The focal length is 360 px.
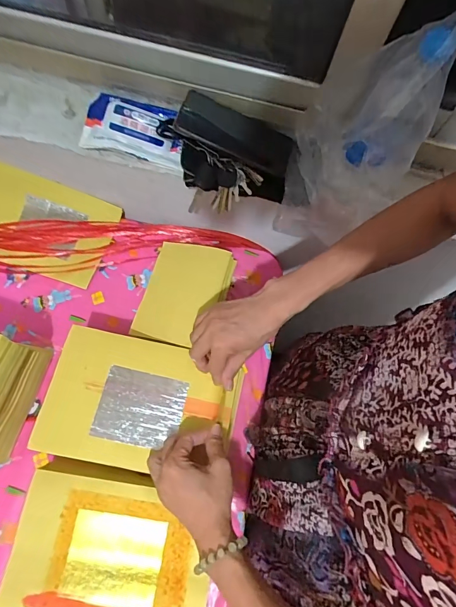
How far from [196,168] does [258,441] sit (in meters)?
0.40

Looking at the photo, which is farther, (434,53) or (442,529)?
(434,53)

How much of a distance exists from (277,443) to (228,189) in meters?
0.35

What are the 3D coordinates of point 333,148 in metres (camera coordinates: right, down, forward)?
(0.136, -0.200, 0.470)

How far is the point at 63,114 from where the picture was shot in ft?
1.85

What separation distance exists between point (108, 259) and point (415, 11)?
0.53 meters

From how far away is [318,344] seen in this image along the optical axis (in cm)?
48.9

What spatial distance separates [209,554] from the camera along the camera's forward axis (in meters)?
0.34

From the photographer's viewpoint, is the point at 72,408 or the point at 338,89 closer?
the point at 338,89

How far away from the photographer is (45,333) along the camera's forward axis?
57.9 cm

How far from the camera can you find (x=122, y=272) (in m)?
0.62

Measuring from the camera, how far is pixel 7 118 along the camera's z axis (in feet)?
1.76

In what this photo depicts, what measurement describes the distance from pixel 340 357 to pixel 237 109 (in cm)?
38.8

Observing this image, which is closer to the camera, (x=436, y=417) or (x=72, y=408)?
(x=436, y=417)

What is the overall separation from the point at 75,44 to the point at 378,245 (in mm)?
494

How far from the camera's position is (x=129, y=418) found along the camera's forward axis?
18.42 inches

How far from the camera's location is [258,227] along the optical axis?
0.62 m

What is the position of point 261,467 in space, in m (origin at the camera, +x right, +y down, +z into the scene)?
(0.042, 0.206, 0.457)

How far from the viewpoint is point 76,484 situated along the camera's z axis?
446 millimetres

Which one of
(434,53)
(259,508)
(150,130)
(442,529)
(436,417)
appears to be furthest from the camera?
(150,130)

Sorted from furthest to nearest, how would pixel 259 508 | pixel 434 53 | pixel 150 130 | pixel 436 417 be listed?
pixel 150 130 > pixel 259 508 > pixel 434 53 > pixel 436 417

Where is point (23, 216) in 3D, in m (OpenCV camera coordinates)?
(-0.356, -0.151, 0.634)

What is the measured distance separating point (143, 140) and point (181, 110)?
0.330 ft
